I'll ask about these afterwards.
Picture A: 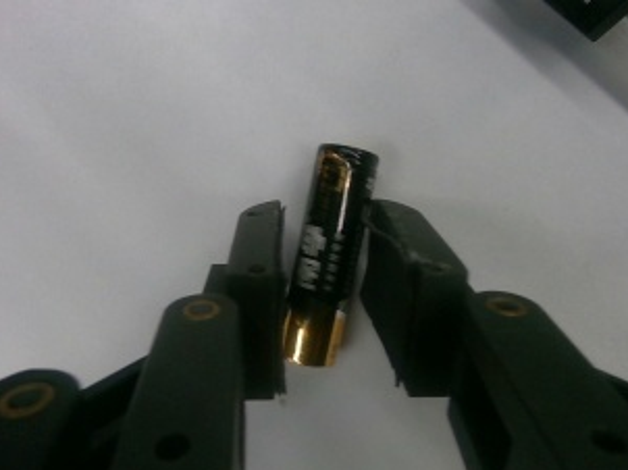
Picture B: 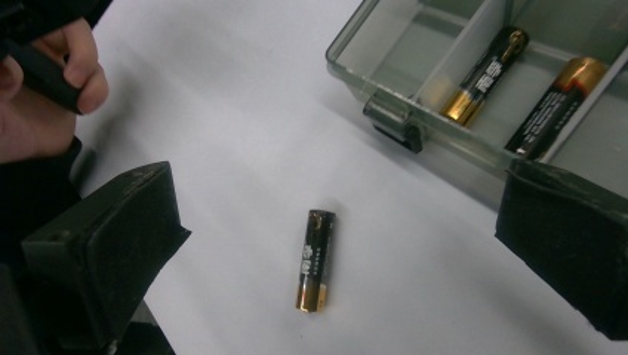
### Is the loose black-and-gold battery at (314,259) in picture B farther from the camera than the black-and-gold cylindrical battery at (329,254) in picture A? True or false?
True.

